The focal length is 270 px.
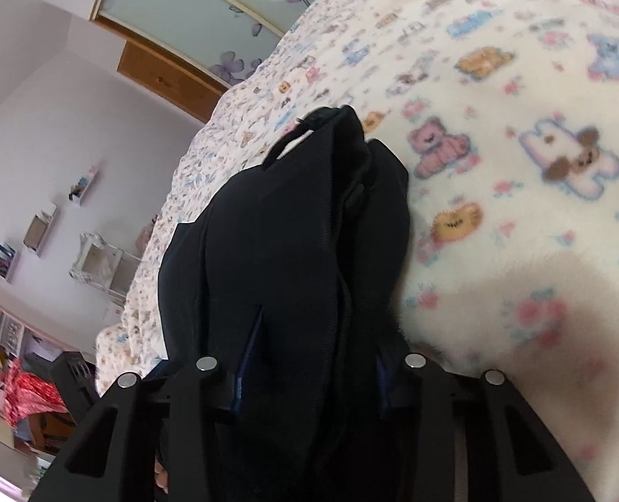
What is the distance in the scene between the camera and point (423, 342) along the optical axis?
8.8cm

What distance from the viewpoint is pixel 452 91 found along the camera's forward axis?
4.64 inches

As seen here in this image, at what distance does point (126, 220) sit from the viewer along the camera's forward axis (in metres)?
2.19

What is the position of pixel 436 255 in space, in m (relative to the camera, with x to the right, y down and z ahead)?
(0.048, 0.002, 0.097)

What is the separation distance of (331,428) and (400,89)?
0.20 meters

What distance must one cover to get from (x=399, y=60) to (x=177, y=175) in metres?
0.96

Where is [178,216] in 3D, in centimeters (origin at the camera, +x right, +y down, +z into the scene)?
(-35.6, -9.2, 68.3)

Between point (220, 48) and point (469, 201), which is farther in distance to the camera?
point (220, 48)

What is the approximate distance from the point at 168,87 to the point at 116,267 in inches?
87.55

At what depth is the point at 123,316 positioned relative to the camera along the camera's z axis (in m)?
0.70

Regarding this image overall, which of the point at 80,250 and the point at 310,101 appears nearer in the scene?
the point at 310,101

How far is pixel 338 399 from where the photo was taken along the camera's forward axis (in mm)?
84

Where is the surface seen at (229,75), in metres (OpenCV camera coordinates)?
(-0.699, -1.521, 1.961)

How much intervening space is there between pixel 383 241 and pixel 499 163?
0.06 meters

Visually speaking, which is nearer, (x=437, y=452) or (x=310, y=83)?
(x=437, y=452)

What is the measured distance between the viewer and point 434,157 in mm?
117

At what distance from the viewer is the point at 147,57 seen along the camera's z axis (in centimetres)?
209.9

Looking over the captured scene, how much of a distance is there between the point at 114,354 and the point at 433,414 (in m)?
0.81

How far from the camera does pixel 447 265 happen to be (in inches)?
3.61

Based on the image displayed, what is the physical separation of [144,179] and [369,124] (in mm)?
2904

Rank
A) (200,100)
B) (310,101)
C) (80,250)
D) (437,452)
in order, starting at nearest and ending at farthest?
(437,452) → (310,101) → (80,250) → (200,100)

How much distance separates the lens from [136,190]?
2.32 meters

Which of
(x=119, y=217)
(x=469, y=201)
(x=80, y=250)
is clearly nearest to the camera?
(x=469, y=201)
